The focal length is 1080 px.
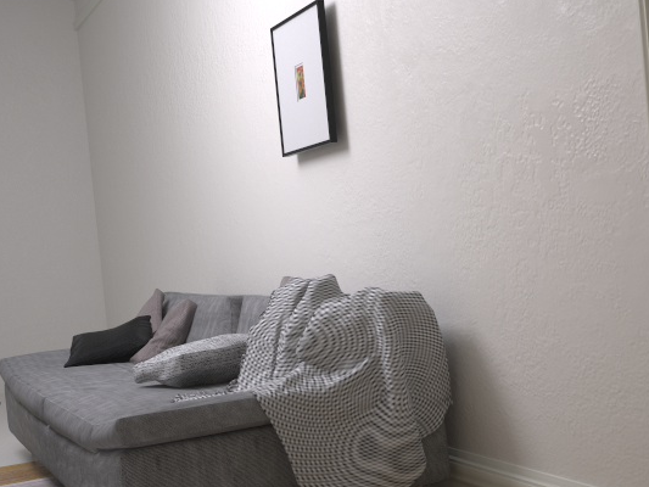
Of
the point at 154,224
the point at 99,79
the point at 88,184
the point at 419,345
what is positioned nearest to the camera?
the point at 419,345

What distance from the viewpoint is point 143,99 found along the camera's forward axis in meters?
7.53

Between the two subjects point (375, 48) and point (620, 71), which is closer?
point (620, 71)

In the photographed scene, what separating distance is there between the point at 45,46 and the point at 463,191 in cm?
657

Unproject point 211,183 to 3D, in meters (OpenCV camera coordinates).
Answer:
(-0.63, -0.34, 6.23)

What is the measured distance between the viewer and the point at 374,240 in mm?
4241

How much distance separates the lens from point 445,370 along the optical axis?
11.9 feet

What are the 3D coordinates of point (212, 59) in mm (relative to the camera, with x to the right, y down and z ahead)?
(-594, -995, 5994)

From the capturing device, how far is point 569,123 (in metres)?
2.95

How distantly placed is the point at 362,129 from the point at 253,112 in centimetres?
130

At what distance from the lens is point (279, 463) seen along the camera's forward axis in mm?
3404

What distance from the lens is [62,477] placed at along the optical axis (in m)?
4.28

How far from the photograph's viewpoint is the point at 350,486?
3374 millimetres

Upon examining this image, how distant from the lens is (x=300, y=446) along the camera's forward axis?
11.0ft

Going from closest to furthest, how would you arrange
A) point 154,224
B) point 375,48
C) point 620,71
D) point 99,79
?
point 620,71 → point 375,48 → point 154,224 → point 99,79

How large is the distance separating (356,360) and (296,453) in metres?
0.36

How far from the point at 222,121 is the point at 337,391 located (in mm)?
2815

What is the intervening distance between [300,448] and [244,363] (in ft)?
1.94

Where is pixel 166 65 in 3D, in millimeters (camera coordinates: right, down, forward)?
(-962, -1100, 6894)

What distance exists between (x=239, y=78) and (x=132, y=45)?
2.31 metres

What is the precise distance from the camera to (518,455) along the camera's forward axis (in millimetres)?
3361

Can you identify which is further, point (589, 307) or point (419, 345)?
point (419, 345)

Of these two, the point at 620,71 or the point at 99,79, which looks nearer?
the point at 620,71
